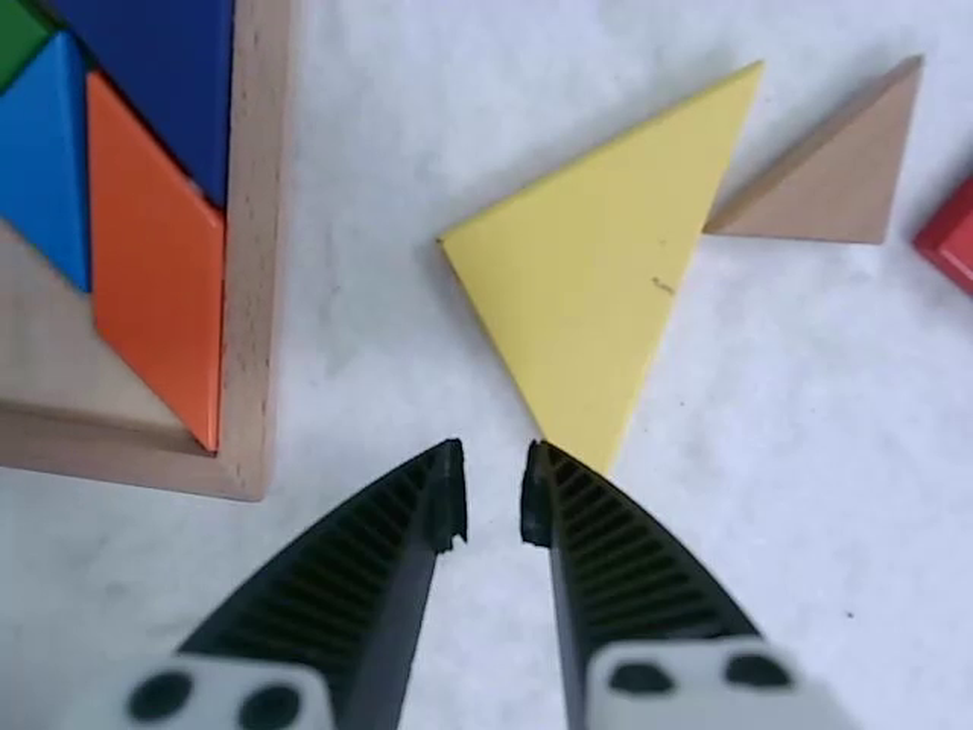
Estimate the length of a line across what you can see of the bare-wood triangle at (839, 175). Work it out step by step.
Real size ≈ 2.3 cm
Endpoints: (804, 134), (885, 231)
Size in pixels = √((885 − 804)² + (231 − 134)²) = 126 px
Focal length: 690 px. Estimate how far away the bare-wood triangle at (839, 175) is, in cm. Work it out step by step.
Distance = focal length × real size ÷ size in pixels = 690 × 2.3 ÷ 126 = 12.6 cm
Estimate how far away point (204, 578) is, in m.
0.164
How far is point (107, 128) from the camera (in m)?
0.131
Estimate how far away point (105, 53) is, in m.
0.126
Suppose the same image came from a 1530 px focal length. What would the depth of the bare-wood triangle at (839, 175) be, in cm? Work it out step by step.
Distance = focal length × real size ÷ size in pixels = 1530 × 2.3 ÷ 126 = 27.9 cm
